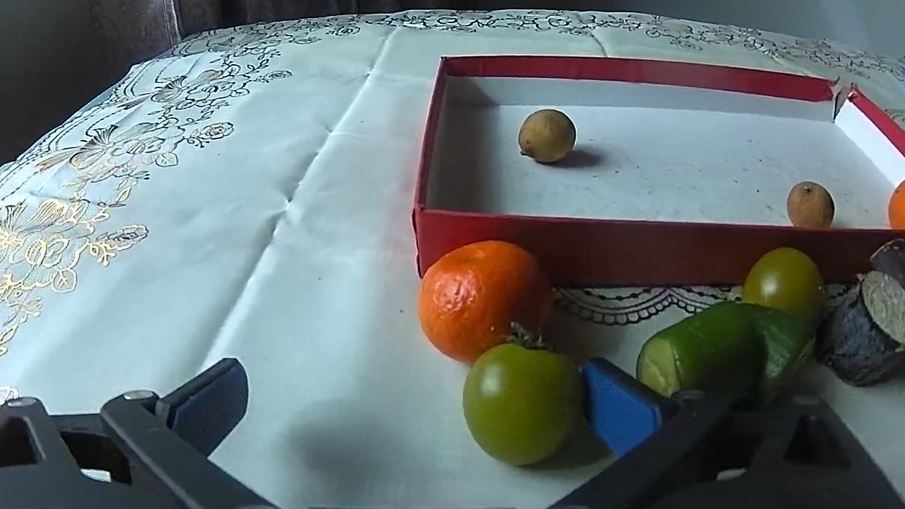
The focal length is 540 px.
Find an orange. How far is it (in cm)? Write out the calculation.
Position in the image: (490, 287)
Edges: (421, 325), (543, 269)
Size in the image = √((543 − 421)² + (325 − 269)²) = 134 px
True size ≈ 4.3 cm
Depth = focal length × true size / size in the image = 540 × 4.3 / 134 = 17.3 cm
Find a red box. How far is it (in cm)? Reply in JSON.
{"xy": [650, 202], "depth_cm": 24.8}
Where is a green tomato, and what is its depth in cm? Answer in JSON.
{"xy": [522, 394], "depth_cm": 13.5}
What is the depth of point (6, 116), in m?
0.597
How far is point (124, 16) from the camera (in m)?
0.633
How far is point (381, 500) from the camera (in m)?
0.137
